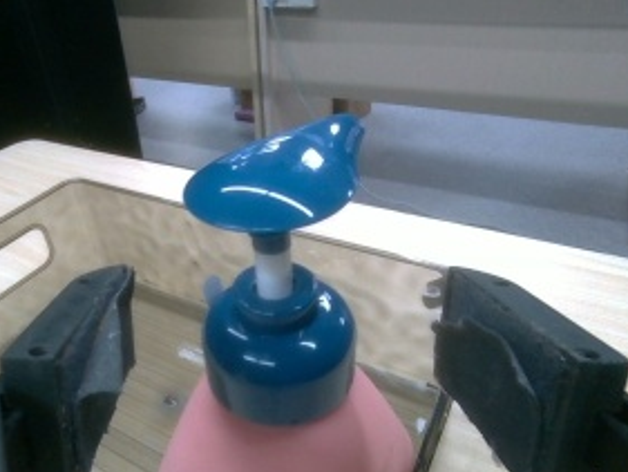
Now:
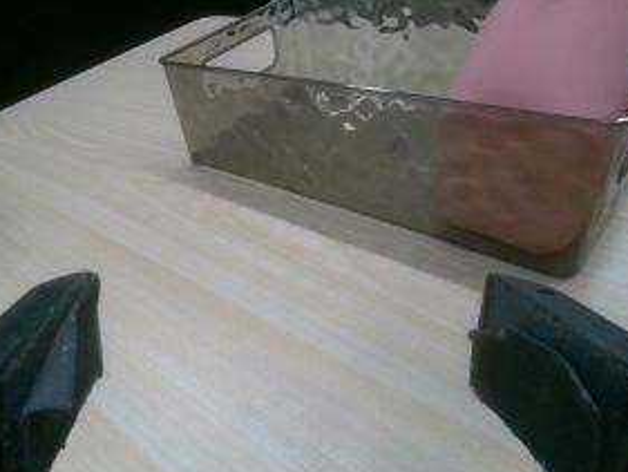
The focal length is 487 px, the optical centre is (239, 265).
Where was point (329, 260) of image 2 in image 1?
out of view
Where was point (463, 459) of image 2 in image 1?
out of view
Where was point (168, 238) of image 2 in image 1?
out of view
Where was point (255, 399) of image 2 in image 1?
out of view
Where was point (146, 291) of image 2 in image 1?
out of view
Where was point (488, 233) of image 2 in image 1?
out of view
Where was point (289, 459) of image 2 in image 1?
out of view
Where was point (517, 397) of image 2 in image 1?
on the gripper
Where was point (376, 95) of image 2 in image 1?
out of view
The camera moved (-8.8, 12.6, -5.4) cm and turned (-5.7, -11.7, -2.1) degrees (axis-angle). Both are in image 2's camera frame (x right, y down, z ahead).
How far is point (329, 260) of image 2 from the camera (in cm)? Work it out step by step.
Match in image 1: out of view, so can't triangulate
Depth ≈ 25.6 cm
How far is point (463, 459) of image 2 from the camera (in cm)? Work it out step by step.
Match in image 1: out of view, so can't triangulate
Depth ≈ 16.9 cm
